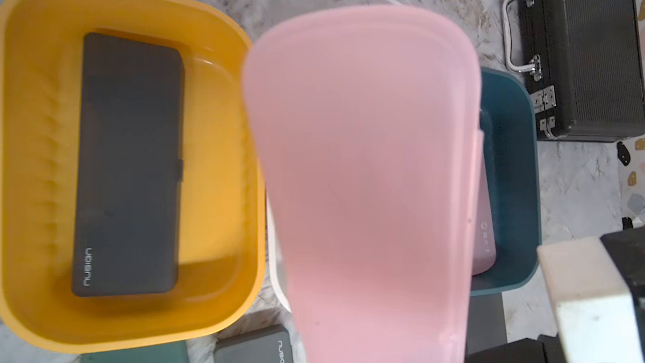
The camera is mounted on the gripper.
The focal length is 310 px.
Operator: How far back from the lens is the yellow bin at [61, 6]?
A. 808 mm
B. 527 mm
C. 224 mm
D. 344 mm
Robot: C. 224 mm
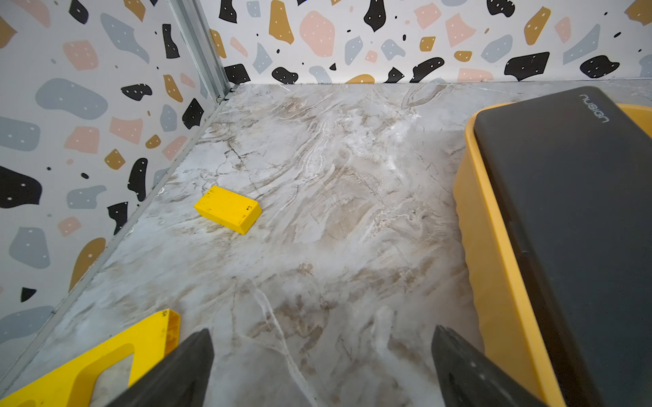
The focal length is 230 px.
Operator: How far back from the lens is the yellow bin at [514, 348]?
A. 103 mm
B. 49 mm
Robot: A. 103 mm
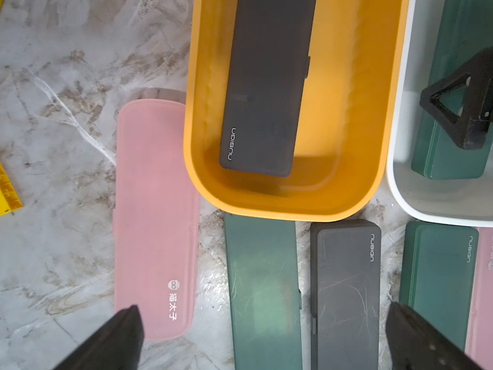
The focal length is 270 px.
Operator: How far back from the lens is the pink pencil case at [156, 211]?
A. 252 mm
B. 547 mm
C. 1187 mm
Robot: A. 252 mm
